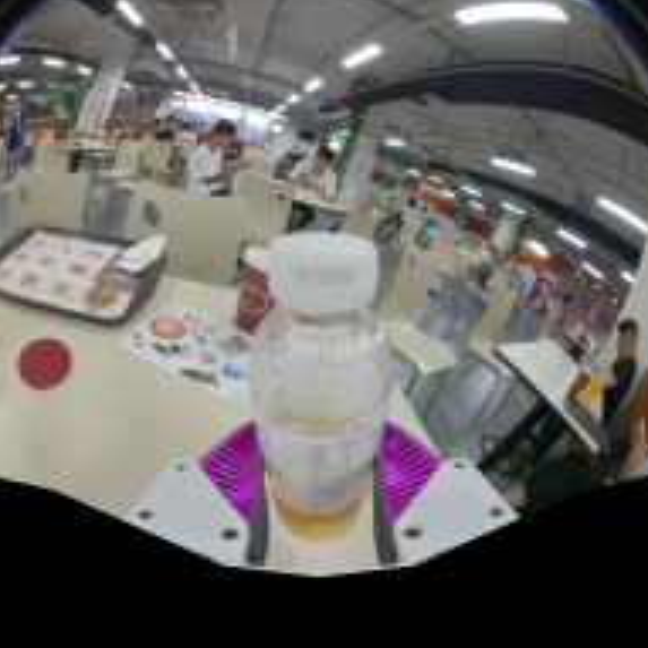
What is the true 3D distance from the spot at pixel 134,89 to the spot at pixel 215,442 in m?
Roughly 8.80 m in a straight line.
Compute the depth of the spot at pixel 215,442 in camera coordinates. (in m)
Somewhere near 0.29 m.
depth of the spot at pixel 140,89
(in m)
Looks like 4.56 m.
